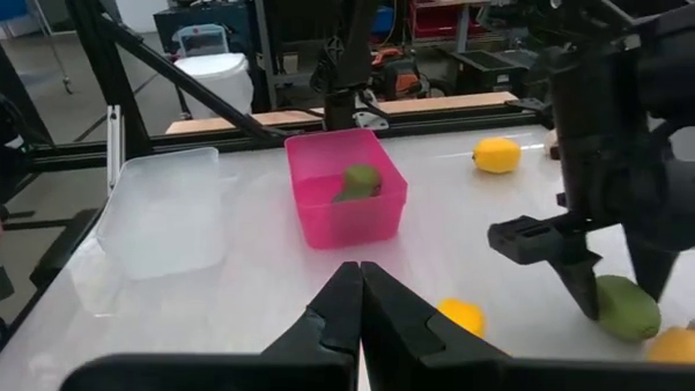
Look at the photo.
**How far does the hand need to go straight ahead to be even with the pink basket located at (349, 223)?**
about 286 millimeters

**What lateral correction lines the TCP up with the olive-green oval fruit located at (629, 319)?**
right by 229 millimeters

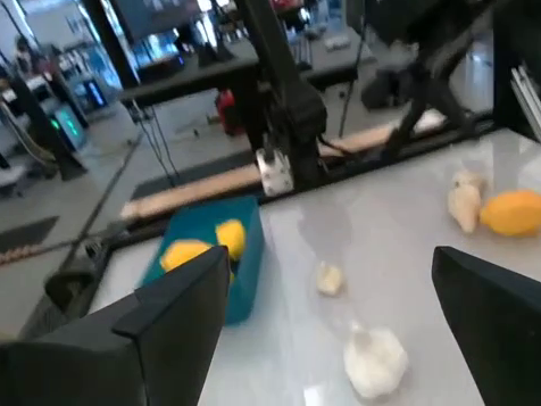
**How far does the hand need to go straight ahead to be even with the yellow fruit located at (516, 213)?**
about 285 millimeters

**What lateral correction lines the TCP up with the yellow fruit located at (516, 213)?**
right by 229 millimeters

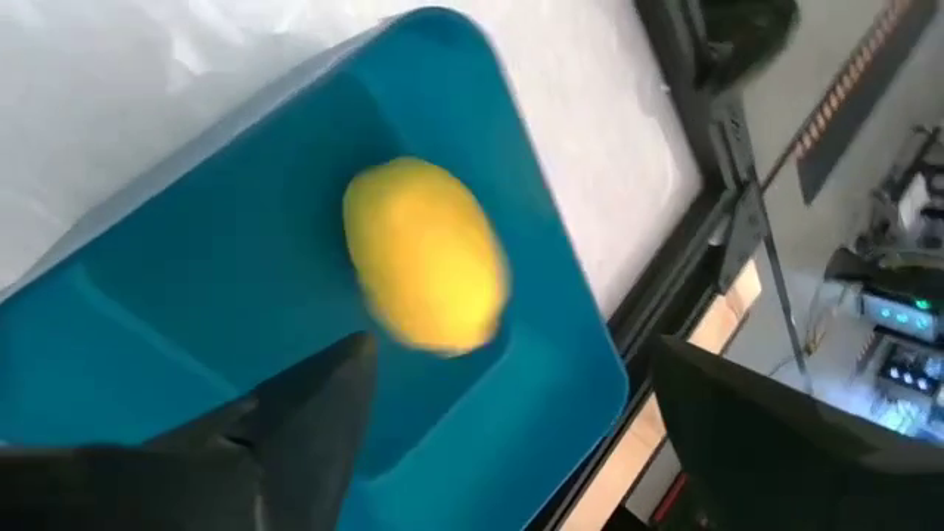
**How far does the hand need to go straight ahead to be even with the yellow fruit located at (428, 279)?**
about 37 millimeters

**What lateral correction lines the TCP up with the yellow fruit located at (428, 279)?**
left by 24 millimeters

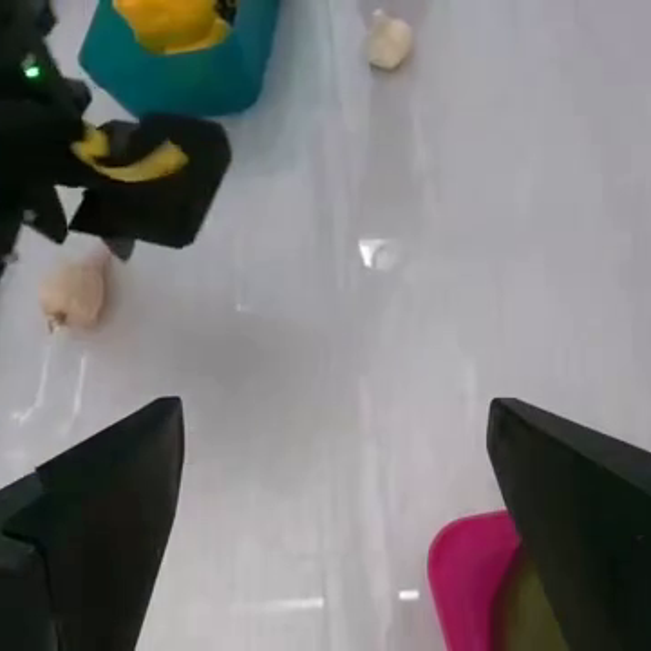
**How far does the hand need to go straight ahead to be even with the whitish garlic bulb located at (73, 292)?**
about 263 millimeters

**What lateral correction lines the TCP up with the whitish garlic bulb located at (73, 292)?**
left by 149 millimeters

